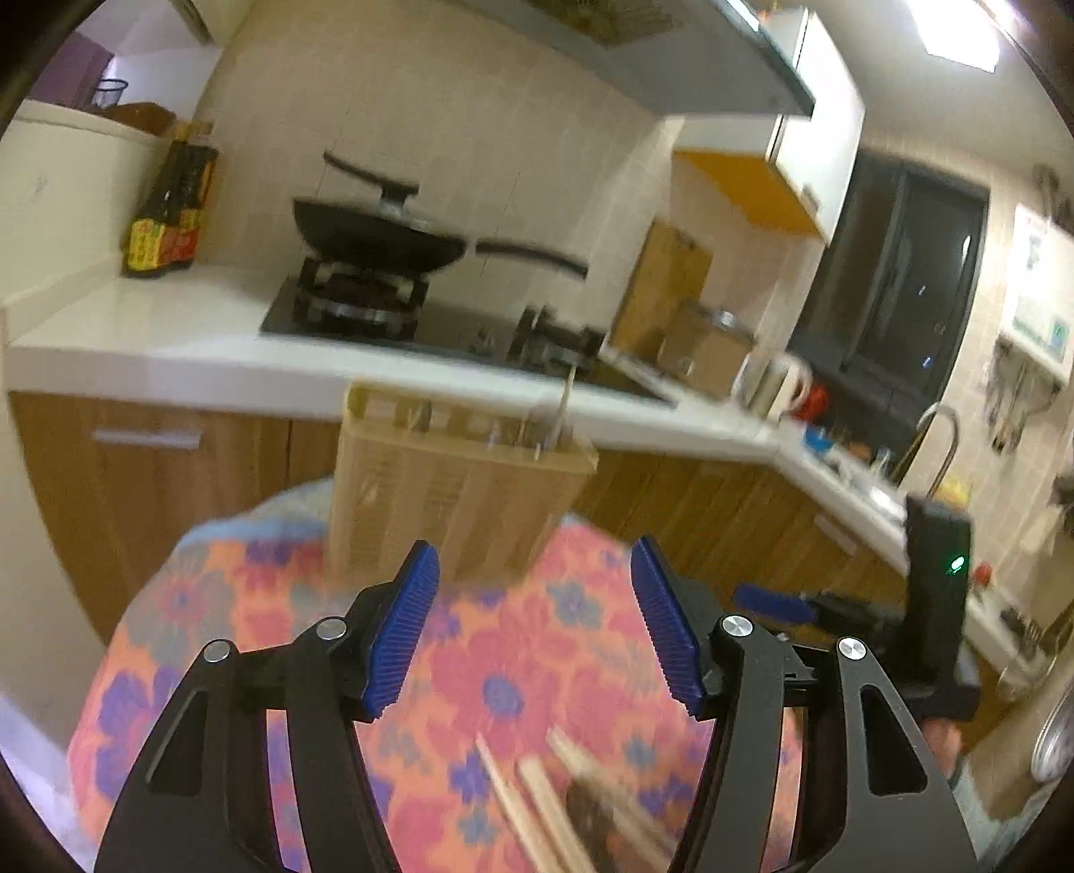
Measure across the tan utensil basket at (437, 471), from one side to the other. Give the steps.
Actual span ~ 14.8 cm
Opposite edges: (446, 584), (475, 405)
Span in pixels = sqrt((475 - 446)**2 + (584 - 405)**2) = 181 px
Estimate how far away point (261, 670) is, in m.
0.062
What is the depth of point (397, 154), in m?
0.712
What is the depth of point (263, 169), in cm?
58.0
